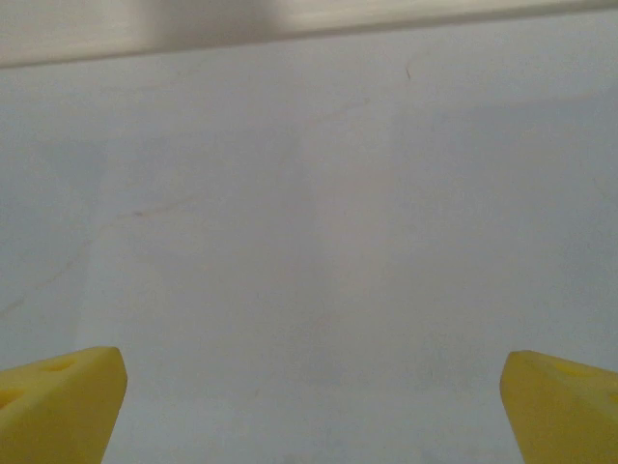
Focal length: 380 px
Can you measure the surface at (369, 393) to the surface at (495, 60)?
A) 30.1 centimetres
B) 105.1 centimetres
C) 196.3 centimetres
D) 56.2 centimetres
A
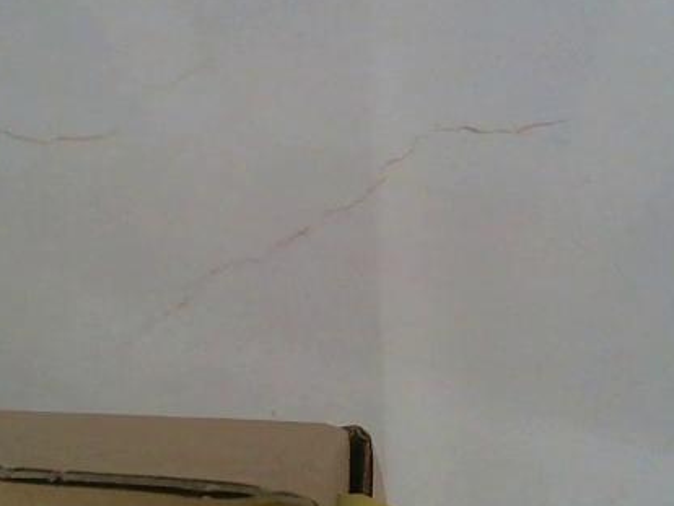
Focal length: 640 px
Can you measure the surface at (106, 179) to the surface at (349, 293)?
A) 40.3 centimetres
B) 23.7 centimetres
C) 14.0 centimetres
C
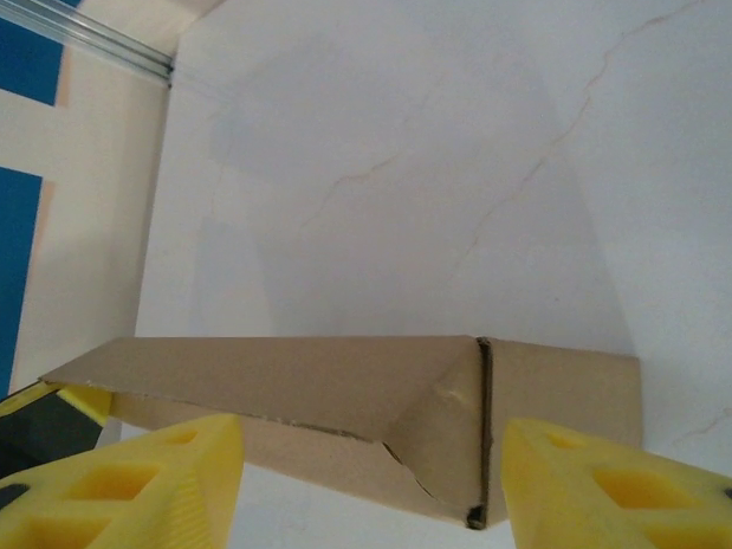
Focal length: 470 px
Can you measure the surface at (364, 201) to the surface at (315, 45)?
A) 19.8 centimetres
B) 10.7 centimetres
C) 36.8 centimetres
A
